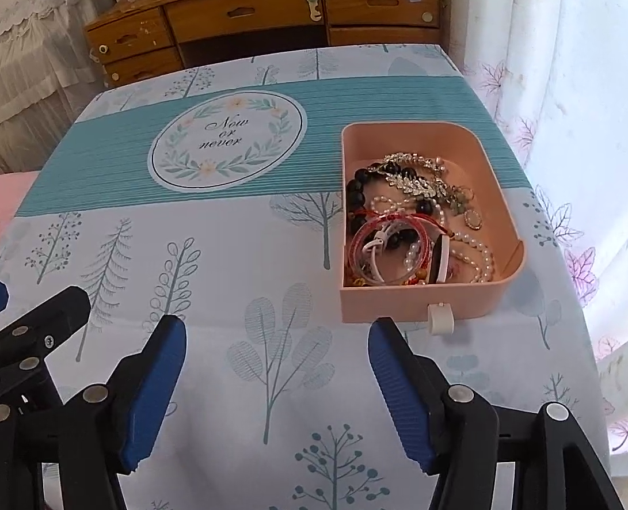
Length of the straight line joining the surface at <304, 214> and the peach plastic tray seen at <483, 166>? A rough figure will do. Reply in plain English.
I'd say 17 centimeters.
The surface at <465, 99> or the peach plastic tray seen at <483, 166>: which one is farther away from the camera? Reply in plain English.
The surface at <465, 99> is the more distant one.
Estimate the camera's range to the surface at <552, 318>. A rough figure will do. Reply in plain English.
That's 23 centimeters.
